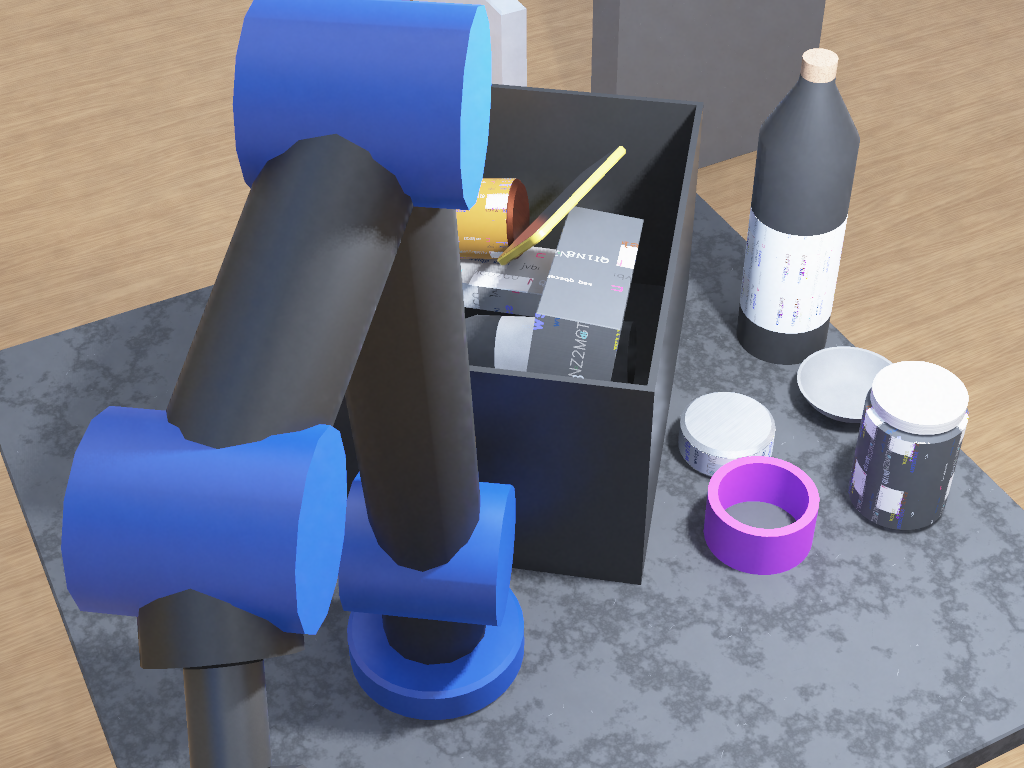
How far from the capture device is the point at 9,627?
83.99 inches

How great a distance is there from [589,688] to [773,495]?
25.7cm

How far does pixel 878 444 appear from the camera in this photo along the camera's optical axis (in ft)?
4.14

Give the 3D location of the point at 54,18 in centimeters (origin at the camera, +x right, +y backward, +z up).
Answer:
(-101.6, -339.2, 81.2)

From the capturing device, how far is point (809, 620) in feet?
4.08

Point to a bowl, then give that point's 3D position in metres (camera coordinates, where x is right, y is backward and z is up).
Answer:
(839, 380), at (0.311, -1.451, 0.003)

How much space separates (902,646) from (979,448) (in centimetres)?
122.1

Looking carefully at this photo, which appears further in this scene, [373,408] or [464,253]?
[464,253]

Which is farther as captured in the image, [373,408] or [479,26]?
[373,408]

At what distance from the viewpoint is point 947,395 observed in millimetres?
1250

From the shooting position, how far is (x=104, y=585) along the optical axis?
74.0 cm

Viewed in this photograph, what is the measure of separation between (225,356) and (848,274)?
6.825 feet

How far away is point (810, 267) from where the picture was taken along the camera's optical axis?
1395 mm

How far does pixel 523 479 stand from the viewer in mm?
1215

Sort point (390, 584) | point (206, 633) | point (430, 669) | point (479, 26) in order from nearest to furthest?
point (206, 633) < point (479, 26) < point (390, 584) < point (430, 669)

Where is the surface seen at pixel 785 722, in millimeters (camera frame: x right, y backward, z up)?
(210, -1173, -260)

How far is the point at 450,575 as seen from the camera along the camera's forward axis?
1091 mm

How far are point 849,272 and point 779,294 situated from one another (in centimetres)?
132.6
